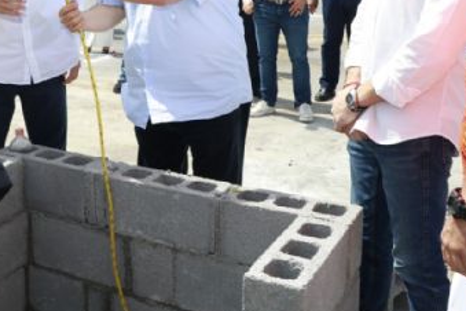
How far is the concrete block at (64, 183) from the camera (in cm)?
288.5
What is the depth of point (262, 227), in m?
2.451
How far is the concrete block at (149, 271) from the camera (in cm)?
271.9
